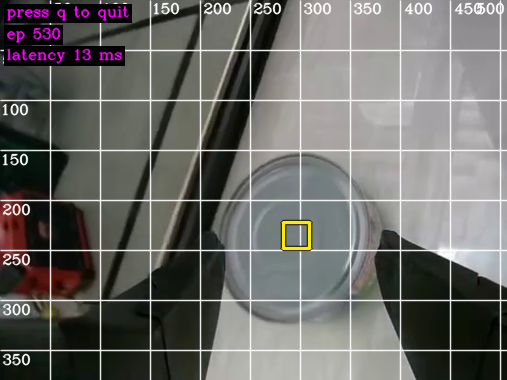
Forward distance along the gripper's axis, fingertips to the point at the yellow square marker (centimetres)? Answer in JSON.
{"result_cm": 5.8}

